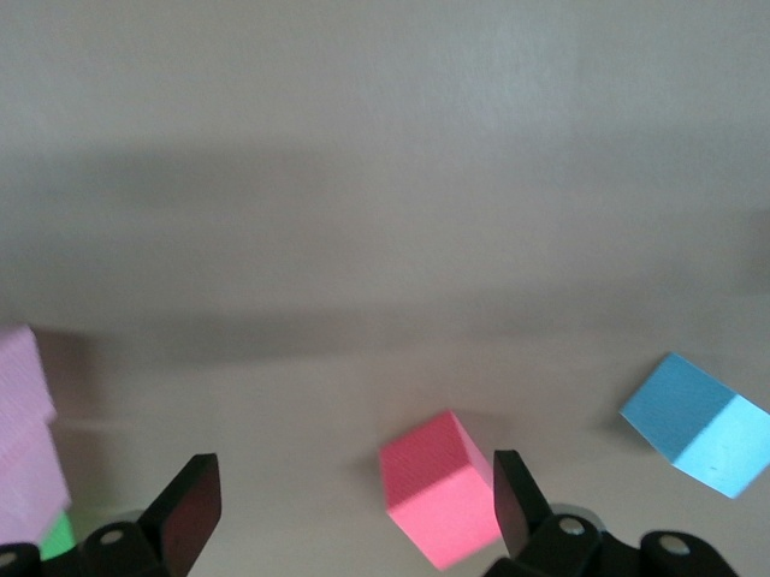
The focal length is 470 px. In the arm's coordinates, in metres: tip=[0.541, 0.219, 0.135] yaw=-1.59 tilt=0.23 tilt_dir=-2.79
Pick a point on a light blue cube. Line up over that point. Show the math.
Light blue cube: at (698, 423)
Going straight down, the gripper lands at: (349, 314)
Offset right in the image ≈ 0.213 m
Offset up in the image ≈ -0.065 m
Image right, in the arm's axes = (cos(yaw), sin(yaw)) = (cos(-1.59), sin(-1.59)) = (-0.019, -1.000)
Image up, in the arm's axes = (-sin(yaw), cos(yaw)) = (1.000, -0.019)
Move = offset right × image right + offset up × image up = 0.213 × (-0.019, -1.000) + (-0.065) × (1.000, -0.019) = (-0.069, -0.212) m
New position = tip + move = (0.541, 0.219) + (-0.069, -0.212) = (0.472, 0.007) m
Distance to move = √((-0.069)² + (-0.212)²) = 0.223 m
Lined up before the move (within 0.02 m)? 0.223 ≥ 0.02, so no
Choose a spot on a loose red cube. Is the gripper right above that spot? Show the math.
Loose red cube: at (439, 487)
Going straight down, the gripper lands at: (349, 314)
Offset right in the image ≈ 0.049 m
Offset up in the image ≈ -0.091 m
Image right, in the arm's axes = (cos(yaw), sin(yaw)) = (cos(-1.59), sin(-1.59)) = (-0.019, -1.000)
Image up, in the arm's axes = (-sin(yaw), cos(yaw)) = (1.000, -0.019)
Move = offset right × image right + offset up × image up = 0.049 × (-0.019, -1.000) + (-0.091) × (1.000, -0.019) = (-0.092, -0.047) m
New position = tip + move = (0.541, 0.219) + (-0.092, -0.047) = (0.449, 0.172) m
Distance to move = √((-0.092)² + (-0.047)²) = 0.103 m
Lined up (within 0.02 m)? 0.103 ≥ 0.02, so no
